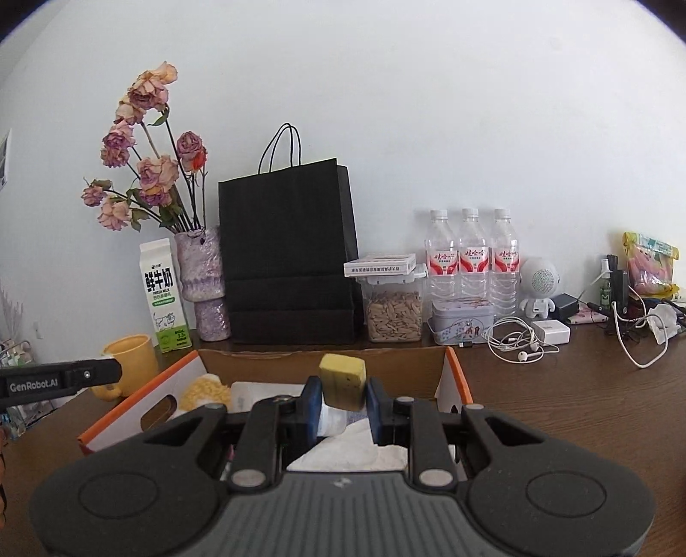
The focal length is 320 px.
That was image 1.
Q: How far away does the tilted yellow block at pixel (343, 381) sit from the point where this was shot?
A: Roughly 5.3 inches from the viewpoint.
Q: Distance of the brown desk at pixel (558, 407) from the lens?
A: I'd say 11.8 inches.
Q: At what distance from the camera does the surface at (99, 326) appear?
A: That's 34.7 inches.
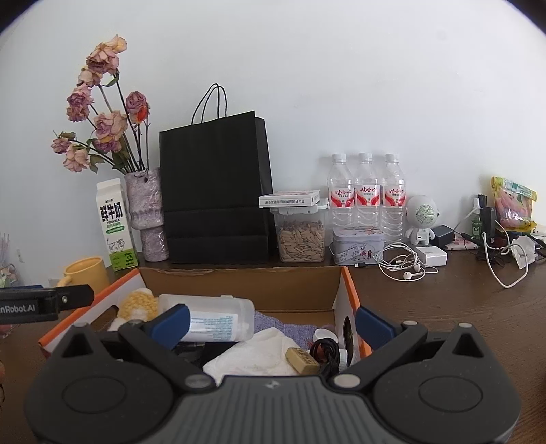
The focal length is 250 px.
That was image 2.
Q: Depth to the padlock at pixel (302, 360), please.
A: 8.6 inches or so.
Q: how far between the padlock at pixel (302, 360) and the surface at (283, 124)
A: I get 20.9 inches.
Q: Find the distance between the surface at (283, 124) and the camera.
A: Maybe 22.3 inches.
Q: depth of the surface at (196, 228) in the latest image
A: Its depth is about 22.4 inches.
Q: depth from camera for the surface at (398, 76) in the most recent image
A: Maybe 18.6 inches.
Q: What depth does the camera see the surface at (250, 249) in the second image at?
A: 21.8 inches, roughly.
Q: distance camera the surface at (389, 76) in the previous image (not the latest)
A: The depth is 20.6 inches.
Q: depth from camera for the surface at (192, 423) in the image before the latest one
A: Its depth is about 3.1 inches.
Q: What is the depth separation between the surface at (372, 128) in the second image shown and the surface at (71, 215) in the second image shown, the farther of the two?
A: My estimate is 9.6 inches.
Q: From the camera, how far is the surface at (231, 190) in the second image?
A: Depth: 20.7 inches.
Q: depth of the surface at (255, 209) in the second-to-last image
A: Depth: 21.9 inches.
